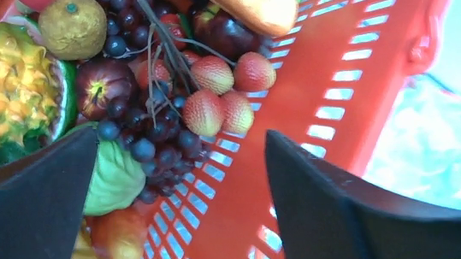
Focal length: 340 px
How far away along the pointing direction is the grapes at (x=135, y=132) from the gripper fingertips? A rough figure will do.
~7 centimetres
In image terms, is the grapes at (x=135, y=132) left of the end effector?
Yes
